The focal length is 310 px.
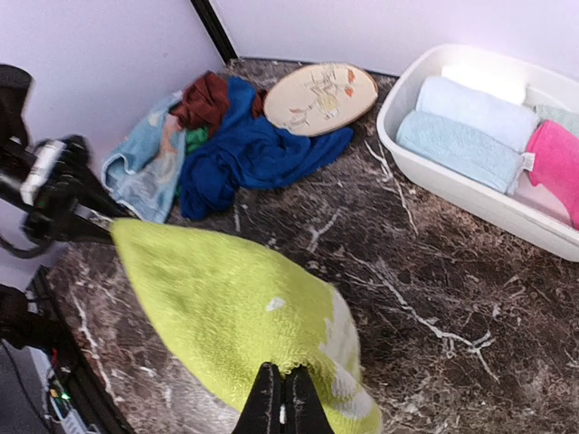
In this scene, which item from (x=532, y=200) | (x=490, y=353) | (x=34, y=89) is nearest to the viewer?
(x=490, y=353)

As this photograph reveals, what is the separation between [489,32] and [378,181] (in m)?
0.302

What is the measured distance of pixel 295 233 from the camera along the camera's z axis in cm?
40.4

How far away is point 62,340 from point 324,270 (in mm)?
472

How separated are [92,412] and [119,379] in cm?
8.4

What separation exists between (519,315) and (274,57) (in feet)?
2.364

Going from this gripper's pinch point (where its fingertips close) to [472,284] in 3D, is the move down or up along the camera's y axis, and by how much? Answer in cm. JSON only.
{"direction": "down", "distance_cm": 2.3}

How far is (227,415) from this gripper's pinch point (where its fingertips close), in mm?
282

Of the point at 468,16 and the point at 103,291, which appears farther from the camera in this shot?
the point at 103,291

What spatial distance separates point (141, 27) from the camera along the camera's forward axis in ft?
1.863

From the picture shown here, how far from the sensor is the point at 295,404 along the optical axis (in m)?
0.068

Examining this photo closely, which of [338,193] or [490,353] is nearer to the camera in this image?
[490,353]

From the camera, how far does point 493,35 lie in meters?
0.336

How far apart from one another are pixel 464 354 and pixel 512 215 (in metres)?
0.152

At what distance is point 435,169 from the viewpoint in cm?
29.5

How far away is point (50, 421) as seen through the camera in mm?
350

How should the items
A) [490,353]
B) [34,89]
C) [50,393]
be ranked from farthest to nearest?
1. [34,89]
2. [50,393]
3. [490,353]

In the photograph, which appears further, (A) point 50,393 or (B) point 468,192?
(A) point 50,393

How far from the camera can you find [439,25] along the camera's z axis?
0.387 meters

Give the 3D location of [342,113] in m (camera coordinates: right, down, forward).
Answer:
(0.099, -0.167, 0.474)

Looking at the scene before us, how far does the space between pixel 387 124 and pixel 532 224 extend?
207mm

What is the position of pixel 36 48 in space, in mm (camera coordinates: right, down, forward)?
(-478, -331, 411)

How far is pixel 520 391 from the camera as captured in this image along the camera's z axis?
0.217 m

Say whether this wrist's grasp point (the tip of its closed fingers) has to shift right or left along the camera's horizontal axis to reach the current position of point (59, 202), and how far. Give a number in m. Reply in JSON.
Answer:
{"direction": "left", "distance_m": 0.203}

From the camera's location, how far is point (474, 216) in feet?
1.092

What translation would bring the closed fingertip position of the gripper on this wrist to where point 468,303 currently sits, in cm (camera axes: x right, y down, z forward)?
(20.3, 4.2, 19.4)

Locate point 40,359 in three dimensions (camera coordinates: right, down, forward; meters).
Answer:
(-0.467, 0.275, 0.431)
